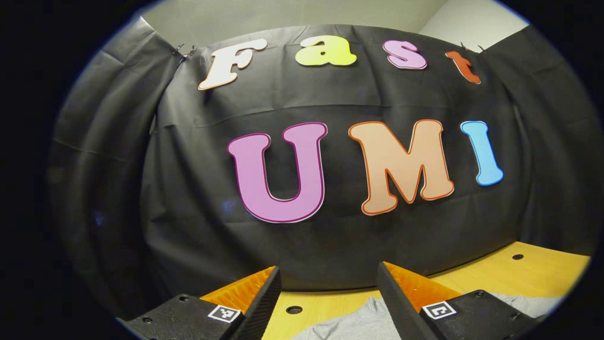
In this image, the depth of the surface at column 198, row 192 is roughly 57.8 cm.
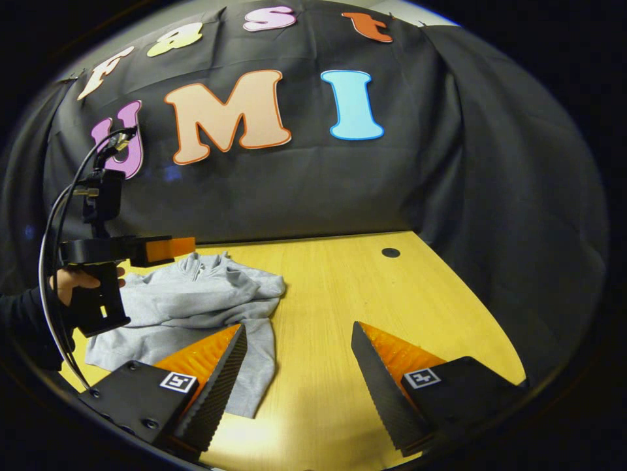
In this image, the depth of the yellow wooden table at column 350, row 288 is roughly 45.9 cm.
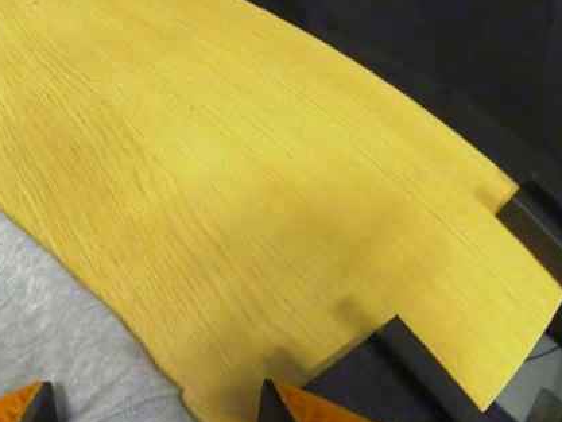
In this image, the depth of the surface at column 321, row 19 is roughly 72.2 cm.
